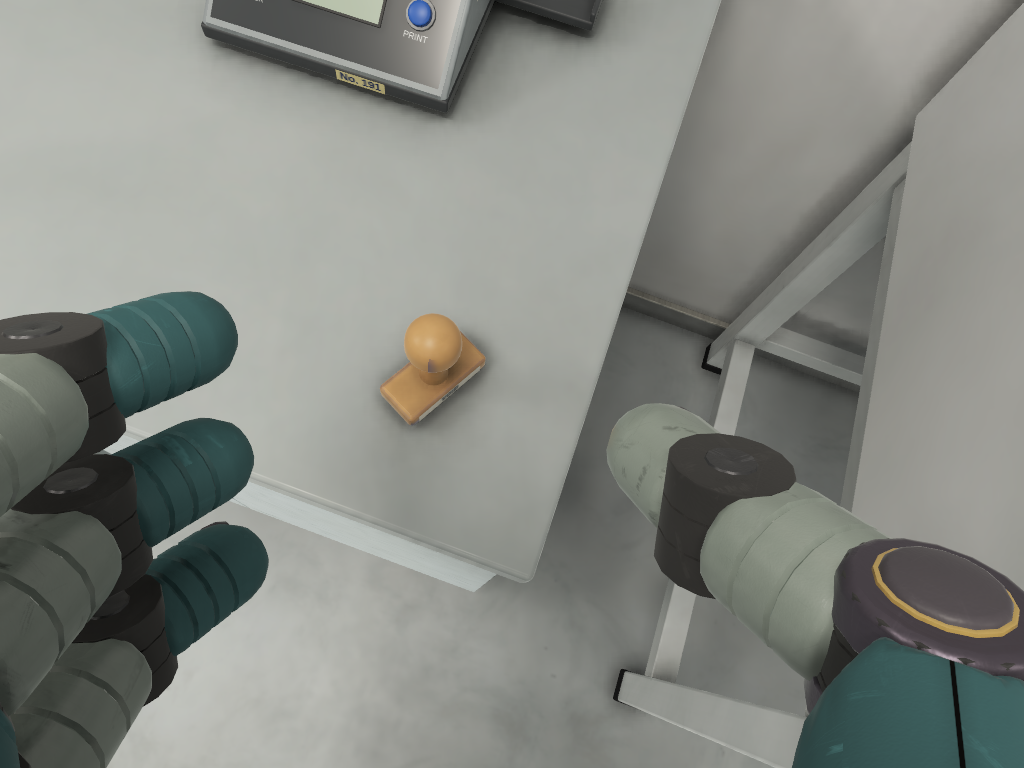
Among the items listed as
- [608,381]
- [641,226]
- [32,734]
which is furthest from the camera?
[608,381]

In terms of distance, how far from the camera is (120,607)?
0.558 ft

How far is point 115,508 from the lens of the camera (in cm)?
15.4

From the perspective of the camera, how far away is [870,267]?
109.9cm

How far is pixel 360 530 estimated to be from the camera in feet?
2.54

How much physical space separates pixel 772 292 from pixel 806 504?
1068mm

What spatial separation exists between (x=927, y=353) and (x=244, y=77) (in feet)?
1.96

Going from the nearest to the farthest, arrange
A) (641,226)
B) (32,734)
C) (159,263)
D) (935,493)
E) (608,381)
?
1. (32,734)
2. (159,263)
3. (641,226)
4. (935,493)
5. (608,381)

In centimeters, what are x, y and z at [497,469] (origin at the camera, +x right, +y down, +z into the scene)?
(-0.9, 5.2, 40.9)

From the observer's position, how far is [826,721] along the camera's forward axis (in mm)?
107

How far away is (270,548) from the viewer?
1214 millimetres

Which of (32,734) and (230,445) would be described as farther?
(230,445)

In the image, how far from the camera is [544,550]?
1.26 metres

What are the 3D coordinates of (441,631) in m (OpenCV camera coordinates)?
(-0.125, 0.439, 1.198)

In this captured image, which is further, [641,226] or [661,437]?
[641,226]

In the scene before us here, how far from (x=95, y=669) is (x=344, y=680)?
111.1 cm

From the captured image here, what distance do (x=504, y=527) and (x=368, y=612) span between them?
895 mm

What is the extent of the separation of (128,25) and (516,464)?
0.42 metres

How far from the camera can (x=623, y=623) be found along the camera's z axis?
1235mm

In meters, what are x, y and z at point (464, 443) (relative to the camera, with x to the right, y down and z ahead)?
(-0.029, 0.036, 0.412)

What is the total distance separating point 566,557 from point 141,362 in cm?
117.3

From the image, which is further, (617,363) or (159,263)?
(617,363)

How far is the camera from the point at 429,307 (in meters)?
0.44
